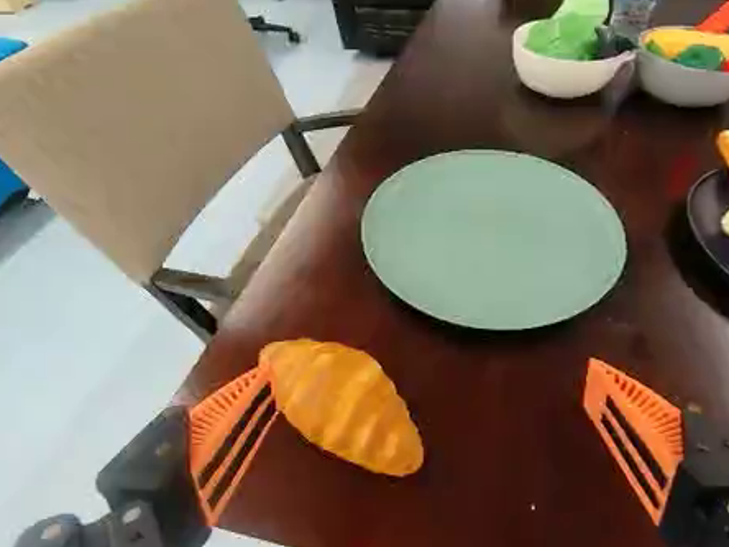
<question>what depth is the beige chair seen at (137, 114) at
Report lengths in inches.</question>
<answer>approximately 21.8in</answer>
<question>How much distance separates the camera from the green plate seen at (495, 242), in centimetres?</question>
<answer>approximately 37.6cm</answer>
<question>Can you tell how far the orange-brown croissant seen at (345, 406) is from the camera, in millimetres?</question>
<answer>approximately 250mm</answer>
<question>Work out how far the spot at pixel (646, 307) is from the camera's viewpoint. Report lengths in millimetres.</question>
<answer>approximately 307mm</answer>
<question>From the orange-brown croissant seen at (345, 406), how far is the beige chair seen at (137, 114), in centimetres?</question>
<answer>approximately 49.5cm</answer>
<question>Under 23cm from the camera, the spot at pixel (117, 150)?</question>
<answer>no</answer>
